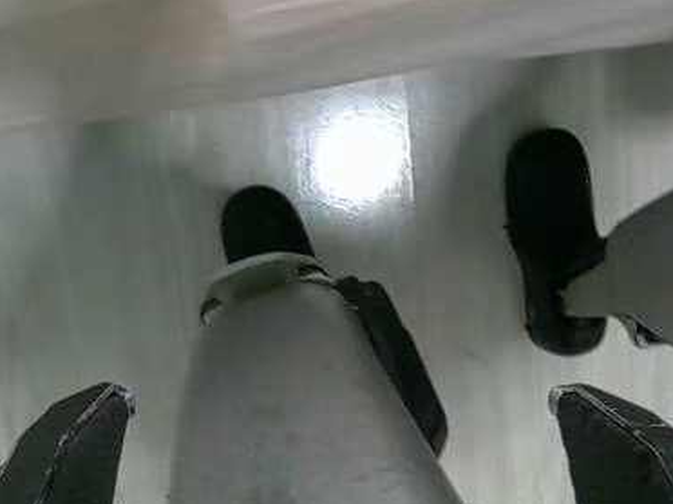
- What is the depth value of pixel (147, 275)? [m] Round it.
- 0.61 metres, roughly.
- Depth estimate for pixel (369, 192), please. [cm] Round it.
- 62 centimetres from the camera.
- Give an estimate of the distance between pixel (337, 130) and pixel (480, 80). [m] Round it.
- Close to 0.12 metres.
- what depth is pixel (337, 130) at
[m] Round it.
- Pixel (337, 130) sits about 0.61 metres away.
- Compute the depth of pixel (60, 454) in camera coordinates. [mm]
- It's 85 millimetres away.
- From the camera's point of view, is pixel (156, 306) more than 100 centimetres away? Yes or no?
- No.
